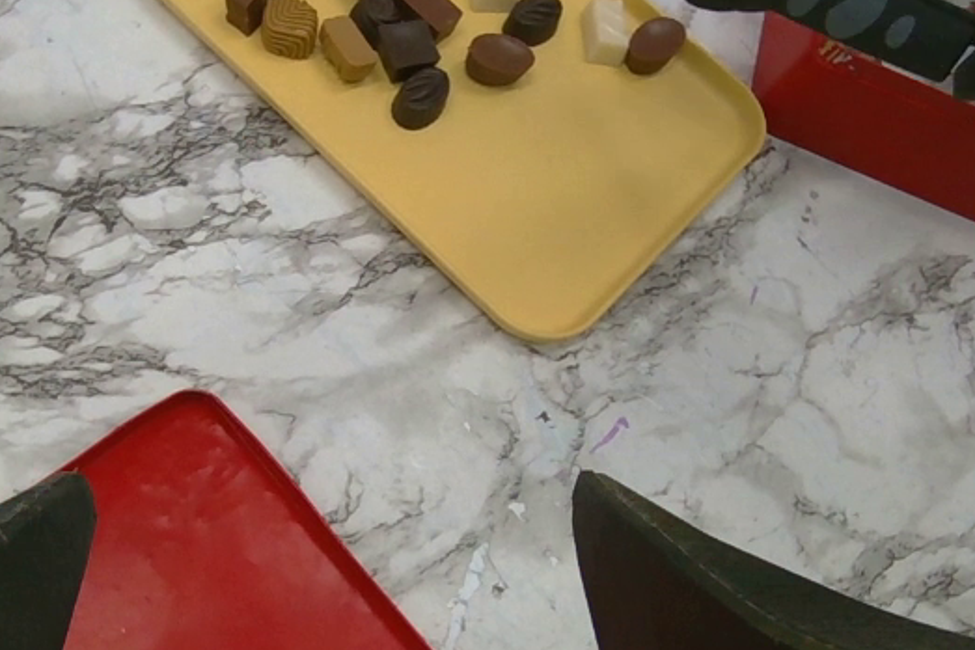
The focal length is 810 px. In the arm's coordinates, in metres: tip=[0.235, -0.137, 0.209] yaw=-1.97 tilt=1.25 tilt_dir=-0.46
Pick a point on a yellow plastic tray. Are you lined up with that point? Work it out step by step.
Yellow plastic tray: at (545, 190)
Where the gripper would land if lowered vertically: (264, 607)
Error right in the picture ≈ 0.136 m
Error up in the picture ≈ 0.212 m
Picture right, in the arm's axes = (cos(yaw), sin(yaw)) = (cos(-1.97), sin(-1.97)) = (-0.389, -0.921)
Picture up, in the arm's axes = (-sin(yaw), cos(yaw)) = (0.921, -0.389)
Move = error right * picture right + error up * picture up = 0.136 * (-0.389, -0.921) + 0.212 * (0.921, -0.389) = (0.142, -0.208) m
New position = tip + move = (0.235, -0.137) + (0.142, -0.208) = (0.377, -0.345) m
Length of the move = sqrt(0.142^2 + (-0.208)^2) = 0.252 m
Lined up (within 0.02 m)? 0.252 >= 0.02, so no
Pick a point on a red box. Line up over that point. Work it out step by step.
Red box: at (880, 121)
Where the gripper would land if lowered vertically: (264, 607)
Error right in the picture ≈ 0.320 m
Error up in the picture ≈ 0.254 m
Picture right, in the arm's axes = (cos(yaw), sin(yaw)) = (cos(-1.97), sin(-1.97)) = (-0.389, -0.921)
Picture up, in the arm's axes = (-sin(yaw), cos(yaw)) = (0.921, -0.389)
Move = error right * picture right + error up * picture up = 0.320 * (-0.389, -0.921) + 0.254 * (0.921, -0.389) = (0.109, -0.394) m
New position = tip + move = (0.235, -0.137) + (0.109, -0.394) = (0.344, -0.531) m
Length of the move = sqrt(0.109^2 + (-0.394)^2) = 0.409 m
Lined up before the move (within 0.02 m)? 0.409 >= 0.02, so no
